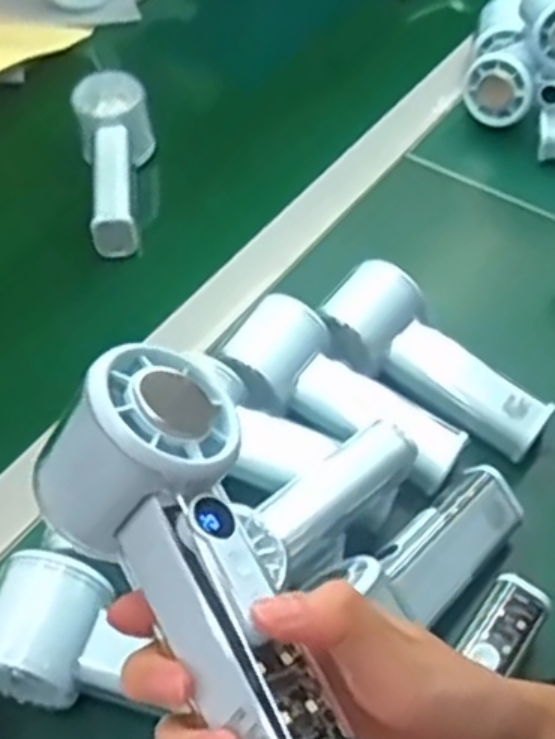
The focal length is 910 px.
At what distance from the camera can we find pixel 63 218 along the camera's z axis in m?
0.93

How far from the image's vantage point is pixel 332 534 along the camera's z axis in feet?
1.59

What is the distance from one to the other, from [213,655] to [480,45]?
66.1 centimetres

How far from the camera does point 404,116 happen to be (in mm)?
811

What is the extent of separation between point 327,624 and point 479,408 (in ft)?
0.98

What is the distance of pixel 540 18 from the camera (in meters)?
0.72

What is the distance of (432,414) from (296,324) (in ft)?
0.33

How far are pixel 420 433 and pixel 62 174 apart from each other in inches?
20.71

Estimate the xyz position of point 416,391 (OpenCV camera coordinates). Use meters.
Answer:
(0.085, 0.014, 0.562)

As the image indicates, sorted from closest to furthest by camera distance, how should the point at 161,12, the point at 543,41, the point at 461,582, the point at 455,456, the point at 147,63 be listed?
the point at 461,582 < the point at 455,456 < the point at 543,41 < the point at 161,12 < the point at 147,63

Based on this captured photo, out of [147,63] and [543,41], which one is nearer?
[543,41]

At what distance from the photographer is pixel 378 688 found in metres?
0.28

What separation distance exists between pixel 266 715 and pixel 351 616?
0.04m

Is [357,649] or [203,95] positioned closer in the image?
[357,649]

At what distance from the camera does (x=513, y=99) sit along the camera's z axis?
73.3cm

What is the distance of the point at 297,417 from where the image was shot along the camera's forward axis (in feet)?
1.78

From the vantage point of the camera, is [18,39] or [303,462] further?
[18,39]

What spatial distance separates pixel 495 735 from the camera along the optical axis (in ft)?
0.95

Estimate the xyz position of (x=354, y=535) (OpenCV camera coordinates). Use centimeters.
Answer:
(4.3, 9.2, 50.5)

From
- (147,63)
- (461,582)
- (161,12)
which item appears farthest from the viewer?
(147,63)

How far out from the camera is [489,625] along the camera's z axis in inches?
17.40

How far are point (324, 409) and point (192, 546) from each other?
268 millimetres

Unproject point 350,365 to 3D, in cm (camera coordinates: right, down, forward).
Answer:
(4.4, -0.3, 55.3)
